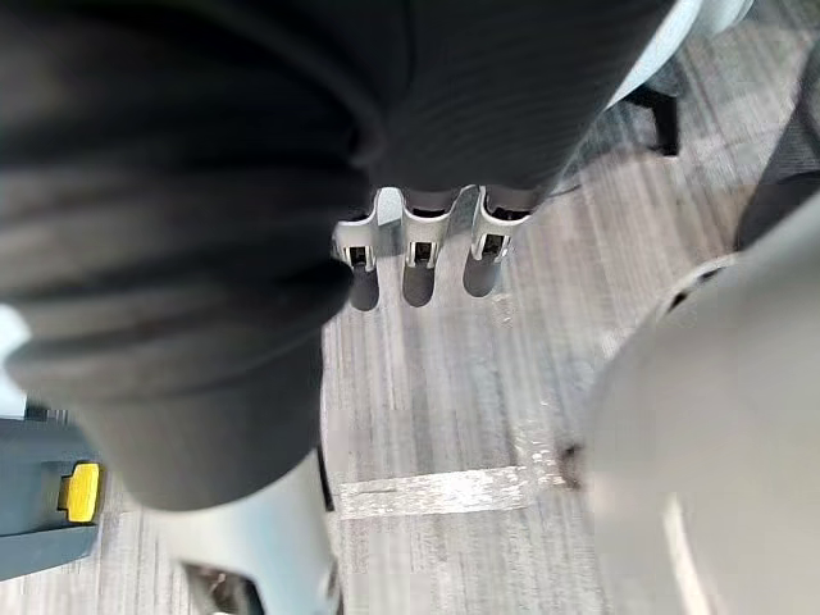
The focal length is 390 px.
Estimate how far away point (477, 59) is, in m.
0.052
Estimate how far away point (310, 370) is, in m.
0.064
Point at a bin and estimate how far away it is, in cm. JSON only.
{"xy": [28, 519], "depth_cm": 74.3}
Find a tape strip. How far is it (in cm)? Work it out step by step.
Pixel: (436, 490)
Opposite edges: (433, 475), (436, 514)
Span in pixels = √((436 − 433)² + (514 − 475)²) = 39 px
True span ≈ 5.7 cm
Depth = focal length × true span / span in pixels = 390 × 5.7 / 39 = 57.0 cm
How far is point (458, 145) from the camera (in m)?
0.067
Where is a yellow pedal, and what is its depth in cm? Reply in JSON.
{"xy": [81, 490], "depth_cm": 83.3}
